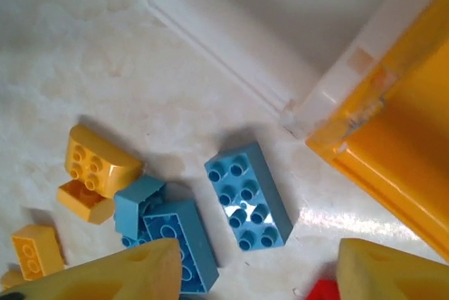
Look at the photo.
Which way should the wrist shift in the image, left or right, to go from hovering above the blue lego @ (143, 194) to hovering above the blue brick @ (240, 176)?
Right.
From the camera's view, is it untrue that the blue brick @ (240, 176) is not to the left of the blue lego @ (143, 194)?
No.
